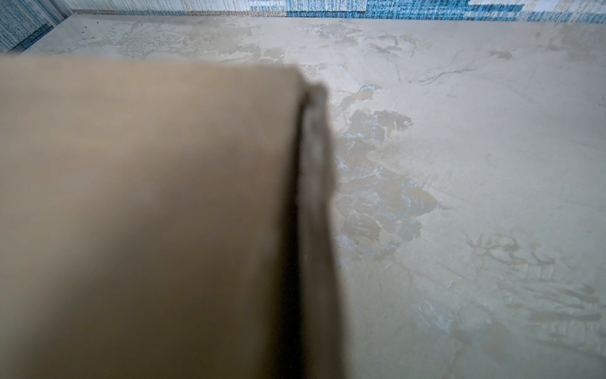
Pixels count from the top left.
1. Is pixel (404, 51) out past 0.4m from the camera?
no
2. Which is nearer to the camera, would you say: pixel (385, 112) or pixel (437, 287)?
For pixel (385, 112) versus pixel (437, 287), closer to the camera is pixel (437, 287).
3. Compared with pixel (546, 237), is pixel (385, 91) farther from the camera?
yes
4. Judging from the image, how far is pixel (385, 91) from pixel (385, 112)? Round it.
Going straight from pixel (385, 91) to pixel (385, 112) covers 0.03m.
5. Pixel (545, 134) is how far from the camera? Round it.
The z-distance from the camera to pixel (545, 134) is 0.19m.
